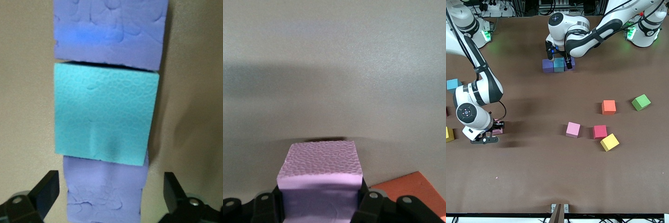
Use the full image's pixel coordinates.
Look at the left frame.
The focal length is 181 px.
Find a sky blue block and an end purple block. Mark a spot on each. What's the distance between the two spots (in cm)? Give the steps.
Sky blue block: at (103, 114), depth ≈ 11.1 cm
End purple block: at (105, 195), depth ≈ 13.3 cm
Gap across the image ≈ 6.0 cm
Depth gap = 13.3 − 11.1 = 2.2 cm
Straight-line distance = √(gap across the image² + depth gap²) = √(6.0² + 2.2²) = 6.4 cm
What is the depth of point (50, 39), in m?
0.15
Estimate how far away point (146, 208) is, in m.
0.21
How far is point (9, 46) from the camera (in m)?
0.15
